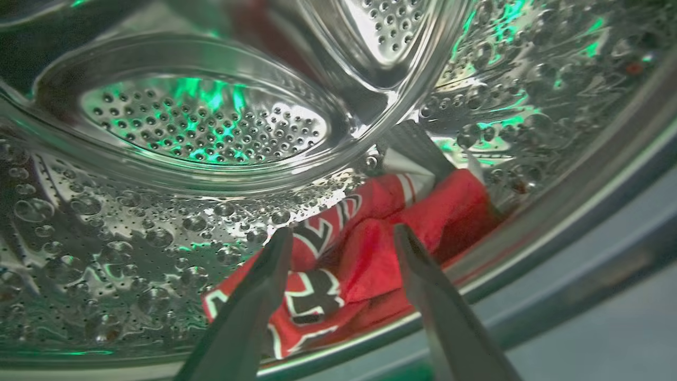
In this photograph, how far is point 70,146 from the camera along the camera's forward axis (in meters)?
0.234
